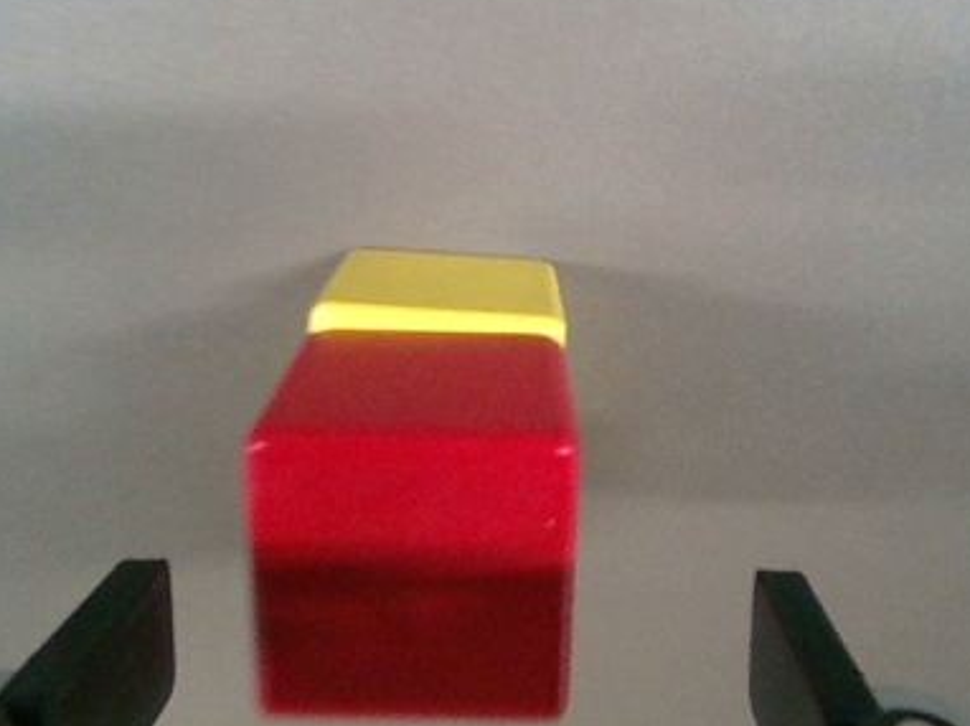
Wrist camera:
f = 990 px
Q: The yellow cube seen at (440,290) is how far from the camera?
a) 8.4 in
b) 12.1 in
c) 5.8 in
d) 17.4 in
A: a) 8.4 in
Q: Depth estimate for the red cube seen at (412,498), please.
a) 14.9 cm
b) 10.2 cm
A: a) 14.9 cm
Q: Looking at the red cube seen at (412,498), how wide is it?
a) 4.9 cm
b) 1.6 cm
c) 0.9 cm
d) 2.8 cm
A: a) 4.9 cm
